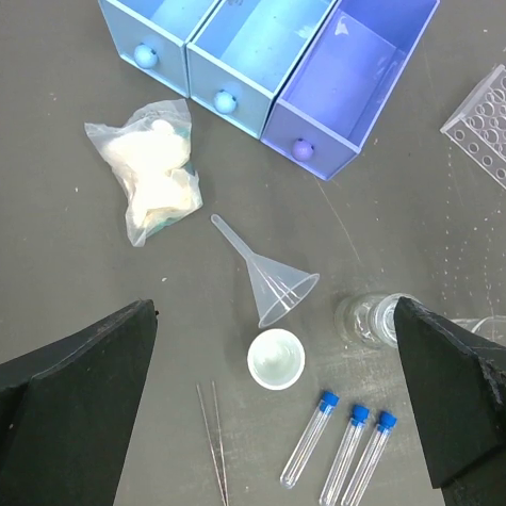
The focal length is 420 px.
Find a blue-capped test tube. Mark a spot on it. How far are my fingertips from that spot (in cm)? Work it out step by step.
Where the fingertips would meet: pixel (273, 310), depth ≈ 14.9 cm
Blue-capped test tube: pixel (311, 436), depth ≈ 35.4 cm
Ahead = object depth − fingertip depth = 35.4 − 14.9 = 20.5 cm
Right of the fingertips ≈ 3.4 cm
Down from the fingertips ≈ 13.4 cm
Straight-line distance = √(ahead² + right² + down²) = √(20.5² + 3.4² + 13.4²) = 24.7 cm
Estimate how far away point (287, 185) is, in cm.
38.3
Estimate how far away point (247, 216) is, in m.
0.373
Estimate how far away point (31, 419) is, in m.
0.075
